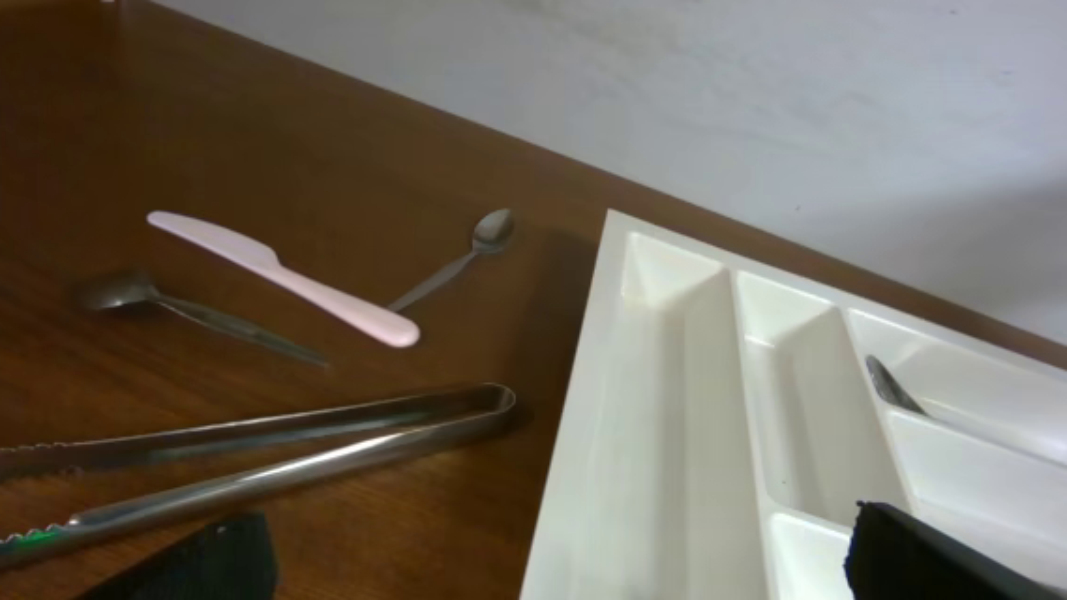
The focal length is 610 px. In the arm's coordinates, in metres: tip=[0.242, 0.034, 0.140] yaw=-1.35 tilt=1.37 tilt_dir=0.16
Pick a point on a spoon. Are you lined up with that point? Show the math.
Spoon: at (495, 227)
Spot straight below the gripper: below the picture
Error right in the picture: about -0.010 m
Error up in the picture: about 0.355 m
Picture right, in the arm's axes = (cos(yaw), sin(yaw)) = (cos(-1.35), sin(-1.35)) = (0.219, -0.976)
Picture up, in the arm's axes = (-sin(yaw), cos(yaw)) = (0.976, 0.219)
Move = error right * picture right + error up * picture up = -0.010 * (0.219, -0.976) + 0.355 * (0.976, 0.219) = (0.344, 0.088) m
Goal = tip + move = (0.242, 0.034) + (0.344, 0.088) = (0.586, 0.122) m
Distance to move = sqrt(0.344^2 + 0.088^2) = 0.355 m
Lined up (within 0.02 m)? 0.355 >= 0.02, so no
